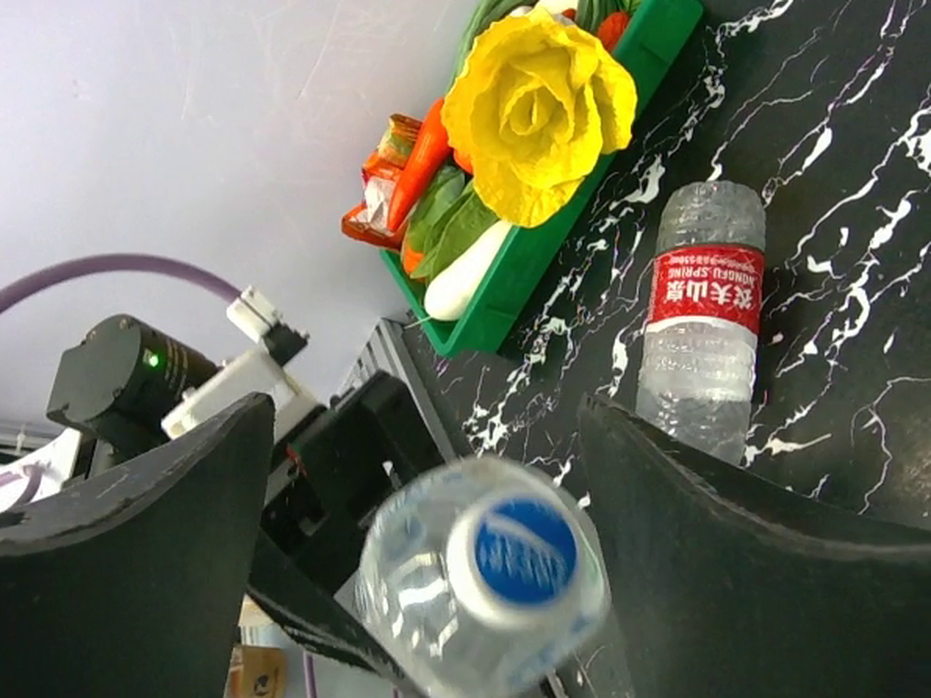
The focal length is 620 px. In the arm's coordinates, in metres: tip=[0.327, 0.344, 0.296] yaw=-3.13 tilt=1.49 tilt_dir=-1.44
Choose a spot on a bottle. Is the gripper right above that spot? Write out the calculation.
Bottle: pixel (700, 345)
Going straight down, the gripper lands at: (926, 544)
Error right in the image ≈ -0.053 m
Error up in the image ≈ 0.116 m
Image right, in the arm's axes = (cos(yaw), sin(yaw)) = (cos(-3.13), sin(-3.13)) = (-1.000, -0.012)
Image up, in the arm's axes = (-sin(yaw), cos(yaw)) = (0.012, -1.000)
Move = error right · image right + error up · image up = -0.053 · (-1.000, -0.012) + 0.116 · (0.012, -1.000) = (0.054, -0.115) m
Goal = tip + move = (0.327, 0.344) + (0.054, -0.115) = (0.381, 0.229) m
Distance to move = √(0.054² + (-0.115)²) = 0.127 m
Lined up (within 0.02 m)? 0.127 ≥ 0.02, so no
